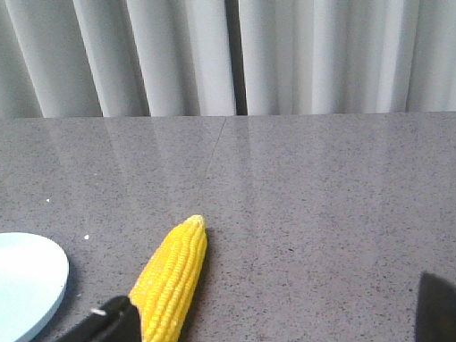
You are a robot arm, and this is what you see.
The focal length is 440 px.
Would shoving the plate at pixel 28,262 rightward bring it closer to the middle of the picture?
yes

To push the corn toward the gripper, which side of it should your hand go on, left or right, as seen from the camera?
left

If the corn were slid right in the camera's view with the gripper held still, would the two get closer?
yes

